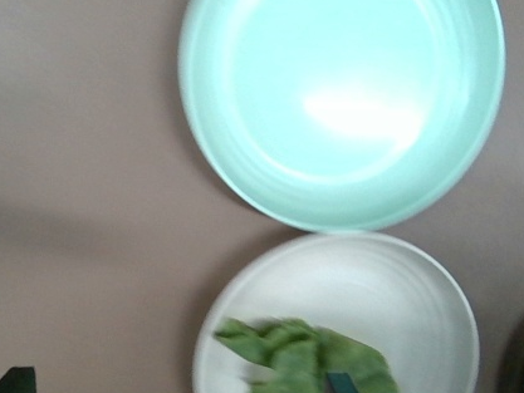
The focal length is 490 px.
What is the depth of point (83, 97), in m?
0.31
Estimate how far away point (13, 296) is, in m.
0.33
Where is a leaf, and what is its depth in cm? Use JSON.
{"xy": [308, 382], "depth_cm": 33.2}
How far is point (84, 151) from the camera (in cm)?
31.4
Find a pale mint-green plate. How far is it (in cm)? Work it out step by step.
Position in the image: (344, 68)
Edges: (179, 67), (504, 67)
Span in pixels = 504 - 179 = 325 px
Physical span ≈ 20.6 cm
Distance from the camera = focal length * physical span / span in pixels = 490 * 20.6 / 325 = 31.1 cm
